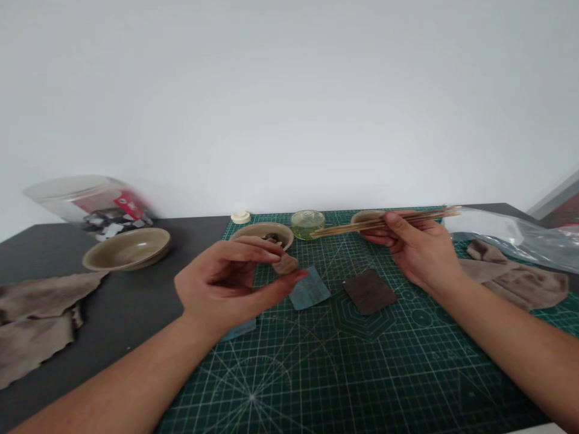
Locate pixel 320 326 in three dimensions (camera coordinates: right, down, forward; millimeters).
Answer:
(44, 196, 248)

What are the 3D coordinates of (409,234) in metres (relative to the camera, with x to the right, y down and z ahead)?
(0.139, 0.028, 0.197)

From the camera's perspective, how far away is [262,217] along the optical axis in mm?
484

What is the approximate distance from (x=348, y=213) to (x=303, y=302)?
0.949 ft

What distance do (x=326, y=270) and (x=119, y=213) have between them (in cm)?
46.3

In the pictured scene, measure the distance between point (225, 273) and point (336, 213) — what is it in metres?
0.35

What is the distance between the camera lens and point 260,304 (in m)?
0.15

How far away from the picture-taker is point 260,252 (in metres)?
0.15

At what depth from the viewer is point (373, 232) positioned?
9.01 inches

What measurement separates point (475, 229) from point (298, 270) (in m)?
0.40

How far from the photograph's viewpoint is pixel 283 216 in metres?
0.48

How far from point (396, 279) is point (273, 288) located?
0.790 ft

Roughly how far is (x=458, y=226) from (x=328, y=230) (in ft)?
1.05

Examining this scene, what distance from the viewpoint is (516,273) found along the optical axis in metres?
0.25

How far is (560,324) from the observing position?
0.625 ft

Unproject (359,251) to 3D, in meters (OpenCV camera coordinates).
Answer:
(0.139, 0.090, 0.351)

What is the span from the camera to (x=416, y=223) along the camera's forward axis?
214 millimetres

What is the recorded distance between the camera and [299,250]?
0.37m
